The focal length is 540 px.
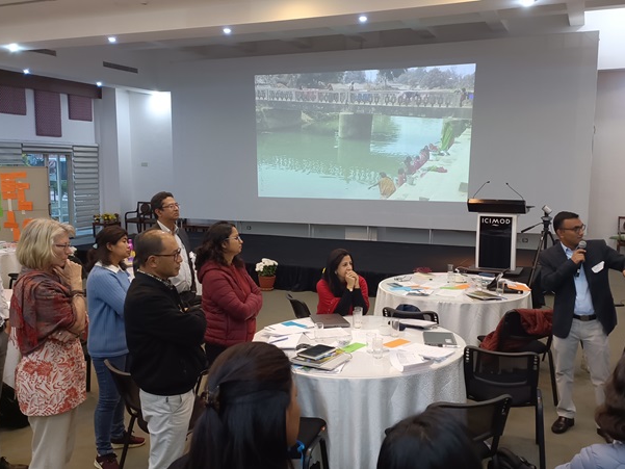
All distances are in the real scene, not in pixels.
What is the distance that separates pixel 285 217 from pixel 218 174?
1.75 metres

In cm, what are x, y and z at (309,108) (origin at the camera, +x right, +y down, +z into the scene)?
(-5, -237, 1012)

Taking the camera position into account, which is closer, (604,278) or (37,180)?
(604,278)

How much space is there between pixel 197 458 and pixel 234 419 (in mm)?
115

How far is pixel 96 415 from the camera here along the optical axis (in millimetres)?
3300

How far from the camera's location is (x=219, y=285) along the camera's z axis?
10.7ft

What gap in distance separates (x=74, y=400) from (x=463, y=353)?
82.5 inches

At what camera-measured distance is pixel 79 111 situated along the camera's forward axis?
12020 mm

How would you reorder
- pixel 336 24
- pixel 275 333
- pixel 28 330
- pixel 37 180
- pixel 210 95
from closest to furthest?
pixel 28 330 < pixel 275 333 < pixel 336 24 < pixel 37 180 < pixel 210 95

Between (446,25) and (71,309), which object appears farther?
(446,25)

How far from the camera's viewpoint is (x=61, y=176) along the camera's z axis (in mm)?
12027

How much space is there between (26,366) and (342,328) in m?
1.76

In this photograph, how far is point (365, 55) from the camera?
373 inches

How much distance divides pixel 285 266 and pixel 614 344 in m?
4.51

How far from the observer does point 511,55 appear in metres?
8.43

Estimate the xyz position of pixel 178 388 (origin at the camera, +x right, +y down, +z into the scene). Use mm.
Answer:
(-627, 723, 2558)

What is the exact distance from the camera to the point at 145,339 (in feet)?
8.09

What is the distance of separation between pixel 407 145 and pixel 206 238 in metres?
6.56

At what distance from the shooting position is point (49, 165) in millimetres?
11649

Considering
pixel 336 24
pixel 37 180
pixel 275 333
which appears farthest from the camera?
pixel 37 180

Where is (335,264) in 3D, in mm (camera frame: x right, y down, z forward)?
(176, 229, 4059)

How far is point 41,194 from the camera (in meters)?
8.82

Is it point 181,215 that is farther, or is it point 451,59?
point 181,215
